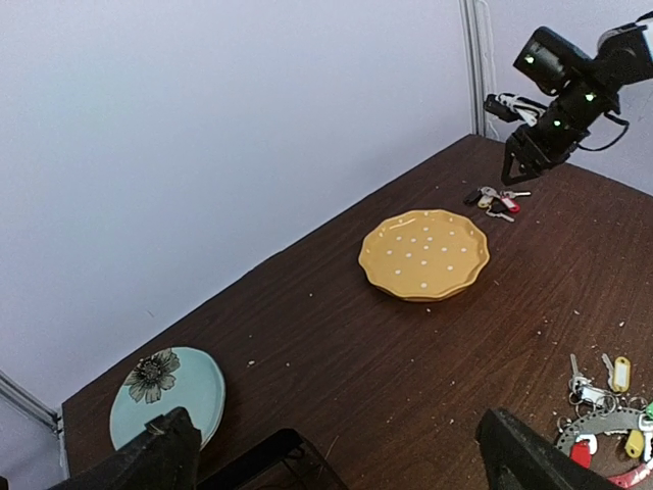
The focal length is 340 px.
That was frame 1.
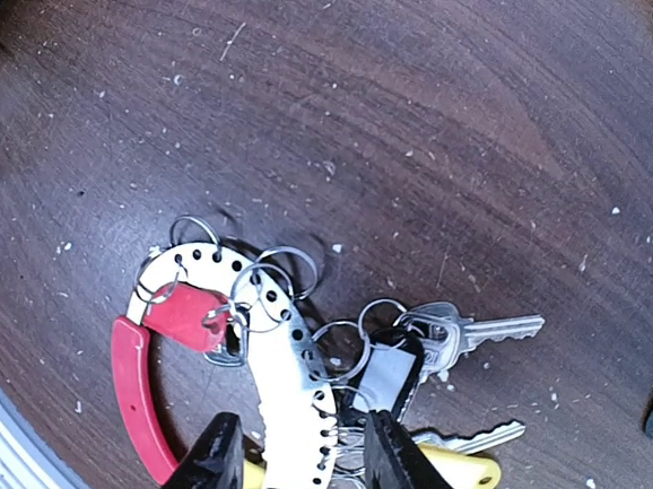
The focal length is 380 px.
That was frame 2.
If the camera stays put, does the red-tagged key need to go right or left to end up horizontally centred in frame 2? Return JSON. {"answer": "right"}
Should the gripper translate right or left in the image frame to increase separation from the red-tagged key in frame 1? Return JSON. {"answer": "left"}
